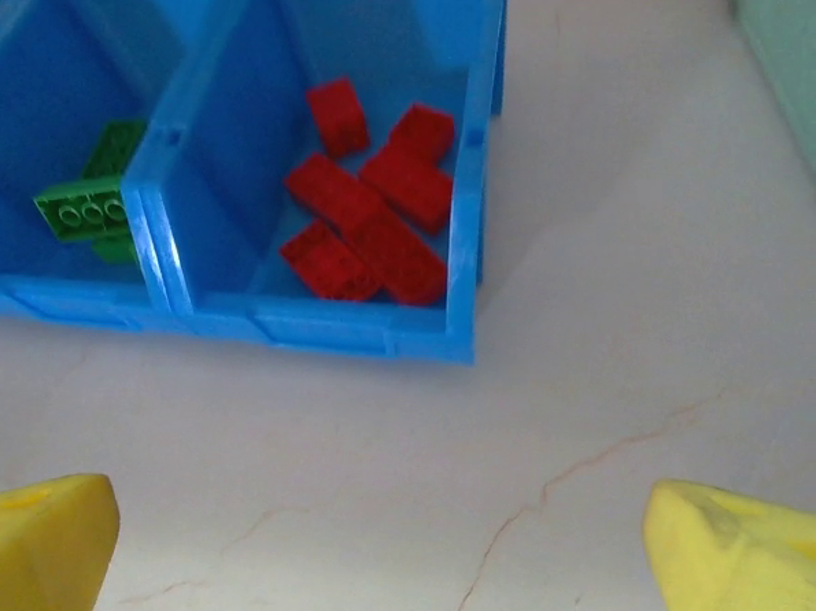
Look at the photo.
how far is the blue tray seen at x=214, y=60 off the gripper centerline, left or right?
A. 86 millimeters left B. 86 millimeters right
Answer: A
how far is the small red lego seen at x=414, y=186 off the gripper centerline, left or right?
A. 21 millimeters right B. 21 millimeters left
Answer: A
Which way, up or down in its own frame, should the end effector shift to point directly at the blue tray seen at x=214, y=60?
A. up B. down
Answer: A
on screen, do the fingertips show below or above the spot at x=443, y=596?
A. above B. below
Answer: A
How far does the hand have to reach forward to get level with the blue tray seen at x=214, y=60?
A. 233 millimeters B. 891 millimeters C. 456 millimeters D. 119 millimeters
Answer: A
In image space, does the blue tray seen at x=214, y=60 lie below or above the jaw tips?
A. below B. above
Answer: B
